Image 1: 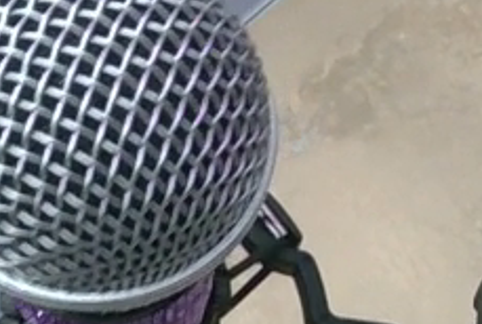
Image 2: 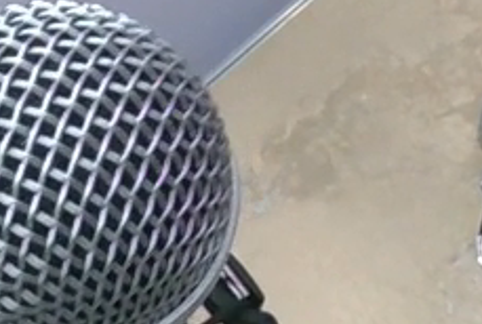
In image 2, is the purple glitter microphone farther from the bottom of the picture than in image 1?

no

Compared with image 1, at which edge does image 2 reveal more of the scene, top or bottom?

top

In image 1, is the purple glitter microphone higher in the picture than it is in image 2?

yes

